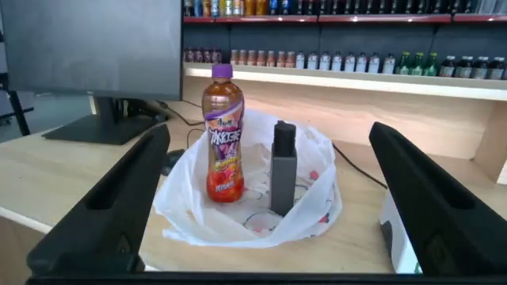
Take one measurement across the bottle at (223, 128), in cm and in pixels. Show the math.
Actual span: about 21.0 cm
Endpoints: (223, 64), (223, 202)
Apparent span = 202 - 64 = 138 px
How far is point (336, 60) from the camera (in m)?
1.825
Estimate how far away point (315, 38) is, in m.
1.927
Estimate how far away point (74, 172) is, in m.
0.531
